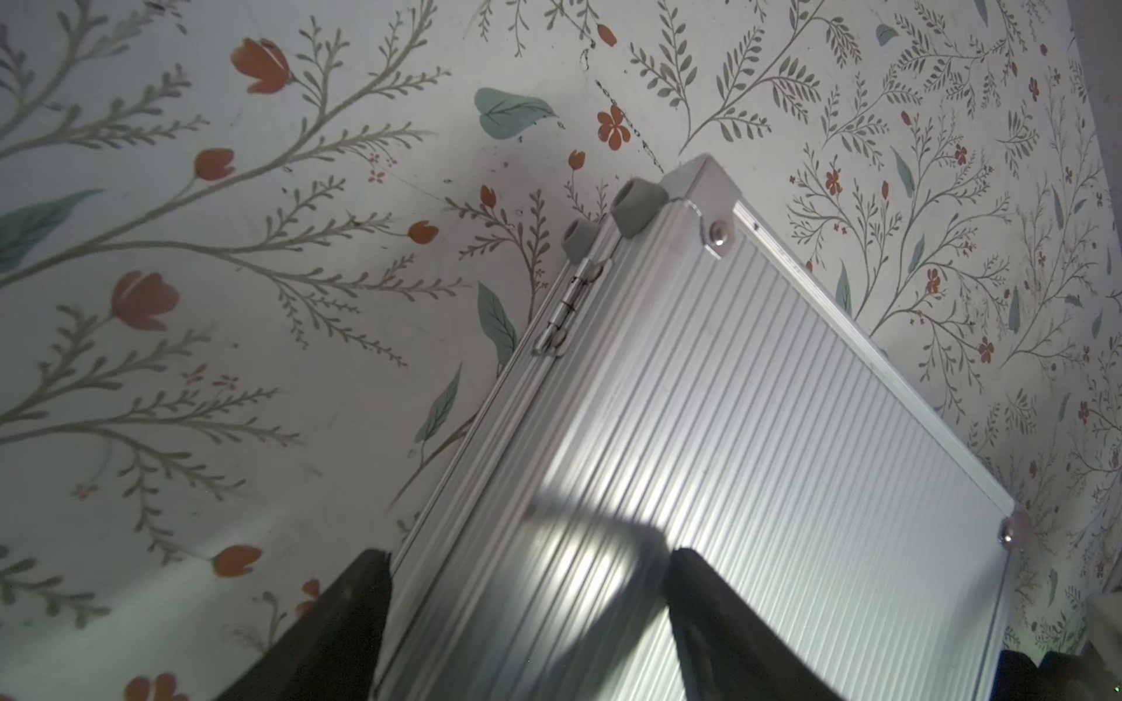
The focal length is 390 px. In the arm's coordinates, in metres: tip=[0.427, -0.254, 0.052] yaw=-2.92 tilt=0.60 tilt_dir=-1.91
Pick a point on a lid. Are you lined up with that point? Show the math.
Lid: at (759, 426)
Going straight down, the gripper lands at: (538, 568)
Offset right in the picture ≈ 0.060 m
Offset up in the picture ≈ 0.031 m
Picture right, in the arm's axes = (cos(yaw), sin(yaw)) = (cos(-2.92), sin(-2.92)) = (-0.976, -0.220)
Picture up, in the arm's axes = (-sin(yaw), cos(yaw)) = (0.220, -0.976)
Move = offset right × picture right + offset up × picture up = 0.060 × (-0.976, -0.220) + 0.031 × (0.220, -0.976) = (-0.052, -0.043) m
Target = tip + move = (0.427, -0.254) + (-0.052, -0.043) = (0.375, -0.297) m
Length of the move = √((-0.052)² + (-0.043)²) = 0.067 m
Lined up (within 0.02 m)? 0.067 ≥ 0.02, so no
